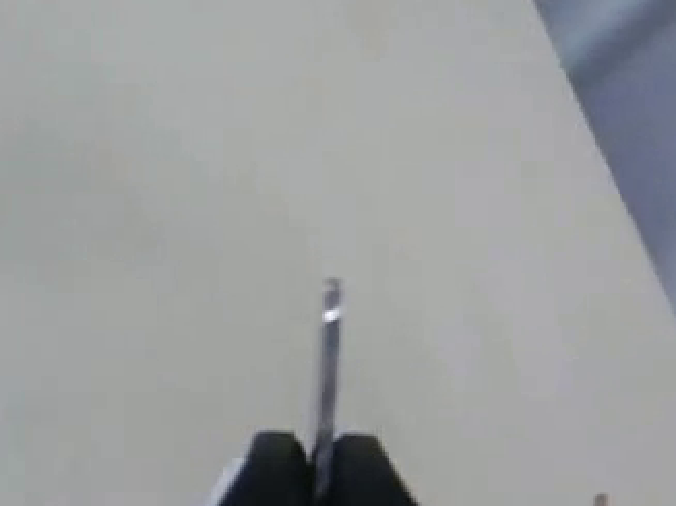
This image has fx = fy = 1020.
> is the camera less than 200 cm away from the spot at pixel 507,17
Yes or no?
yes
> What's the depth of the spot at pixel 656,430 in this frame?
about 62.5 cm
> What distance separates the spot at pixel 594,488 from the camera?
about 57.5 cm
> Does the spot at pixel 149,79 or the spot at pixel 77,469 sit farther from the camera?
the spot at pixel 149,79
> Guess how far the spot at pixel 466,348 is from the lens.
about 57.7 cm
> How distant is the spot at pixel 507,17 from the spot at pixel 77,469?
about 49.0 cm
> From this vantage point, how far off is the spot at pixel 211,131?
about 55.8 cm
